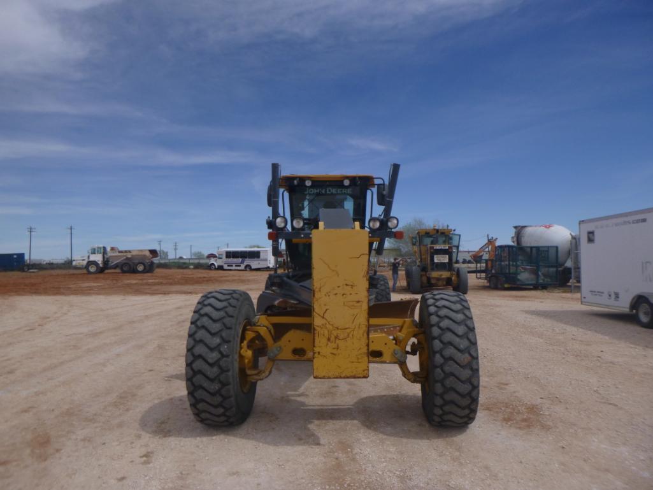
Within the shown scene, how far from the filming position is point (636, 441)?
13.1 ft

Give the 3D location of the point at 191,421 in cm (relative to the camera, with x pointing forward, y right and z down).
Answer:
(446, -129, 168)

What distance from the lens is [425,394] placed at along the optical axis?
14.2 ft

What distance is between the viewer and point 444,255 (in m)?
20.4

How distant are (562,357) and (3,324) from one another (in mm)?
12357

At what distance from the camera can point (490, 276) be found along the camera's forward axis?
2452cm

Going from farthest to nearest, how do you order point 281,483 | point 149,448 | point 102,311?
point 102,311 → point 149,448 → point 281,483

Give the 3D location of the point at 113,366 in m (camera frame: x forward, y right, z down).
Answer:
(6.93, -3.16, 1.79)

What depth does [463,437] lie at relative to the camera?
4066 mm

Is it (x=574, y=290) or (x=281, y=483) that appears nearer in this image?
(x=281, y=483)

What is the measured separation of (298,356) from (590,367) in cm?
480

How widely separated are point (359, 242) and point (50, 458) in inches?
118

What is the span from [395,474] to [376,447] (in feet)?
1.55

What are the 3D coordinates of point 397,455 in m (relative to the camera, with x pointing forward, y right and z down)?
(3.71, 0.56, 1.67)

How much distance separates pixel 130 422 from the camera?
4.52 m

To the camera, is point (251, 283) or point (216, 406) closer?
point (216, 406)

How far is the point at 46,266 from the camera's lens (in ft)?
185

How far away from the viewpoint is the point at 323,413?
4742 mm

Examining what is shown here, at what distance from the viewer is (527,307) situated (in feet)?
49.8

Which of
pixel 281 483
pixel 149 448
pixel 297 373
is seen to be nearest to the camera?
pixel 281 483

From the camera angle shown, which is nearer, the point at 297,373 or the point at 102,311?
the point at 297,373

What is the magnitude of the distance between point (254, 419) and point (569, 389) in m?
3.77

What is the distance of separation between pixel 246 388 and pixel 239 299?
87cm
